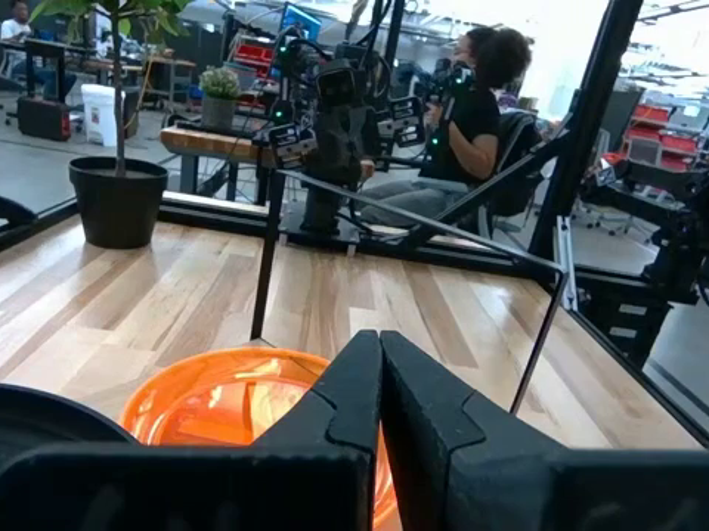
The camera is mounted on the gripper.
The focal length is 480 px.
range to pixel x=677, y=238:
78.7 centimetres
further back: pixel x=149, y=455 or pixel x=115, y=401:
Pixel x=115, y=401
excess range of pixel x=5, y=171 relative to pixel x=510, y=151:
141.1 centimetres
